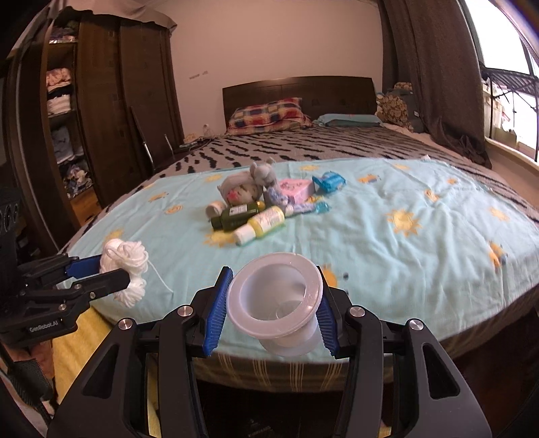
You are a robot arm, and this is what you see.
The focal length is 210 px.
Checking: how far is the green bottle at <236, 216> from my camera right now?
32.5 cm

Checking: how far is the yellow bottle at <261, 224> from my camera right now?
29.4 cm

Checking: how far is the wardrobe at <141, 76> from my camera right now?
122.9 cm

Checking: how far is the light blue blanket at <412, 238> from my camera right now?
23.0 cm

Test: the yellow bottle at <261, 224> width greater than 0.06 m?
no

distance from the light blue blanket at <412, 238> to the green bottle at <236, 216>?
26.4 cm

